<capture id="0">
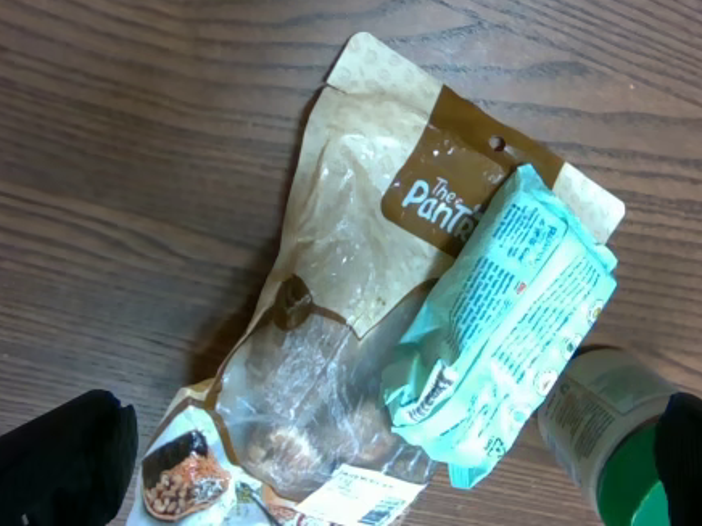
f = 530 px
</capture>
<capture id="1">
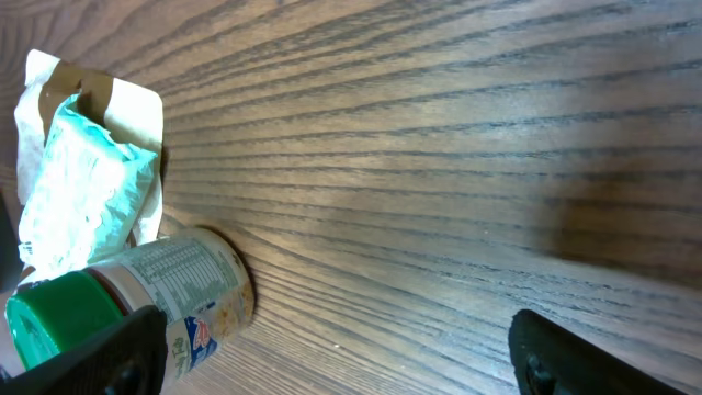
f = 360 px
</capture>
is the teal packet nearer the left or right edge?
left
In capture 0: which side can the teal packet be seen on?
right
